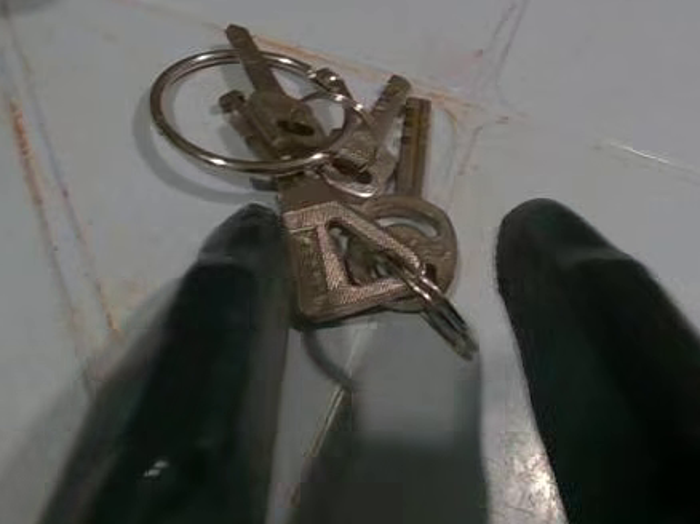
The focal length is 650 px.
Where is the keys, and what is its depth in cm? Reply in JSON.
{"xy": [318, 192], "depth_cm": 12.4}
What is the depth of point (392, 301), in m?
0.116
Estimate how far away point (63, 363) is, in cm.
9.7
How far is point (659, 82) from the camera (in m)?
0.174
